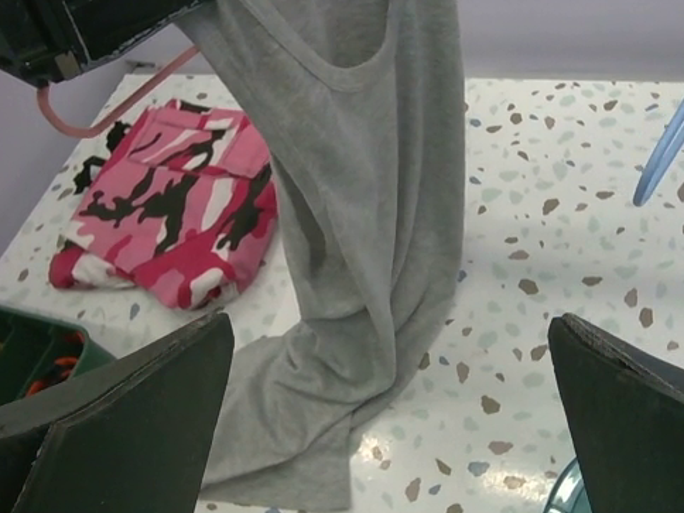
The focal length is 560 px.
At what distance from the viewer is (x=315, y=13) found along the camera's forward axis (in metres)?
0.32

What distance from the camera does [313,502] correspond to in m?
0.50

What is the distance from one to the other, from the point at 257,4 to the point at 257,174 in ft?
1.38

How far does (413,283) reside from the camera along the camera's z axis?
518 millimetres

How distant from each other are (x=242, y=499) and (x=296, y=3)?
1.405 feet

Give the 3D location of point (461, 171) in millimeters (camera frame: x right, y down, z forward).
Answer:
(102, -72, 469)

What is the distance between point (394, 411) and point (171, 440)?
43.3cm

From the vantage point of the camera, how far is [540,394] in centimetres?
49.1

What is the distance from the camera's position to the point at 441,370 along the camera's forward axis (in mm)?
530

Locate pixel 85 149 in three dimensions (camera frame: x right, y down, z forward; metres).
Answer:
(-0.389, -0.164, 0.881)

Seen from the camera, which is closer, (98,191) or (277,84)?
(277,84)

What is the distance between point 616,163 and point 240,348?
461 millimetres

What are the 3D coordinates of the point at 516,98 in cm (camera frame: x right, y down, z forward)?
(22.0, -20.0, 68.5)

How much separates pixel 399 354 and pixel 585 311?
185mm

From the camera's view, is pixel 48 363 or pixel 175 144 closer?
pixel 48 363

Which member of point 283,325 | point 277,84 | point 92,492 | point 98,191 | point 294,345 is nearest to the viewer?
point 92,492

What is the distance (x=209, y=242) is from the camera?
2.117 ft

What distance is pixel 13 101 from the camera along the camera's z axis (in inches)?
32.43

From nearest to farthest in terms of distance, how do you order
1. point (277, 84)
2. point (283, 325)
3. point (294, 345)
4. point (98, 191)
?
point (277, 84)
point (294, 345)
point (283, 325)
point (98, 191)

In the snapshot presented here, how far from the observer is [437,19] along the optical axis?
37.3 centimetres

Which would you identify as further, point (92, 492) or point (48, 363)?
point (48, 363)

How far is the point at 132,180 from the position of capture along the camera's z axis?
2.466 feet

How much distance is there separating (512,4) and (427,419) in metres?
0.50
